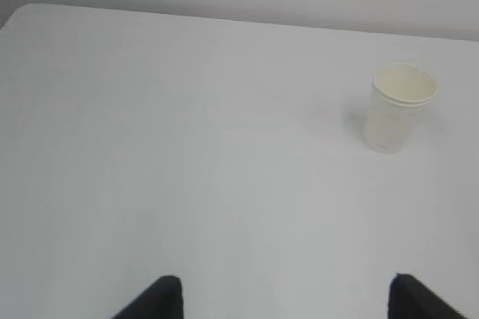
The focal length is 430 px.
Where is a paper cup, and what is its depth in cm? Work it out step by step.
Location: (404, 89)
Edge pixels: (369, 146), (415, 66)
Apparent size = sqrt((415 - 369)^2 + (146 - 66)^2) = 92 px
Actual size ≈ 10.4 cm
Distance = focal length * actual size / apparent size = 430 * 10.4 / 92 = 48.6 cm
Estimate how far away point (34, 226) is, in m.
0.411
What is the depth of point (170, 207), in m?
0.441
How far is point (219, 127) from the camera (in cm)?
52.5
